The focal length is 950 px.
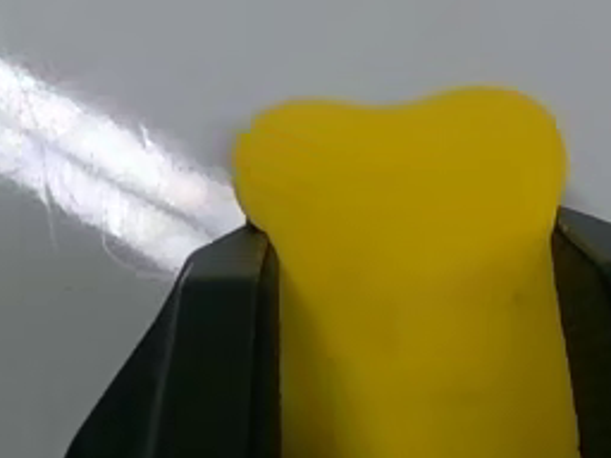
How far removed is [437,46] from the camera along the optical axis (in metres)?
0.12

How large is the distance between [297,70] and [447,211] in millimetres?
29

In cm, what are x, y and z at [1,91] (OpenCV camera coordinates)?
(-3.7, -1.7, 11.5)

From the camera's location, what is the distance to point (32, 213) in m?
0.11

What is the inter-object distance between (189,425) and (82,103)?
58mm

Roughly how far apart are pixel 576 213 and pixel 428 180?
16 millimetres

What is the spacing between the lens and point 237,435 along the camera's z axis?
0.07 metres

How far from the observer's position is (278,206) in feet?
0.32

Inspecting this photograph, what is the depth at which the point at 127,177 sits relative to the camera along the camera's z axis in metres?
0.11

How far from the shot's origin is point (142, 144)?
114mm

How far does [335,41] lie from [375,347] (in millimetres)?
42

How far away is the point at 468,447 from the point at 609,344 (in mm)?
18

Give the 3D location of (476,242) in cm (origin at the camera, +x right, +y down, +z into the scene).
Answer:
(1.7, 0.1, 9.5)

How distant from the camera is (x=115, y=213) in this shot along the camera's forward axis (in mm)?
112

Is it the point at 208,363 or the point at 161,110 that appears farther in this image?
the point at 161,110

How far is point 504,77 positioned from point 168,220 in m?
0.04

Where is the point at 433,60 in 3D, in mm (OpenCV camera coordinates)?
(16, -21, 114)

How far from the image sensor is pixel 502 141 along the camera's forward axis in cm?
10.1

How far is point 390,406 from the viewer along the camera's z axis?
0.296ft

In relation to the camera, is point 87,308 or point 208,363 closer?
point 208,363
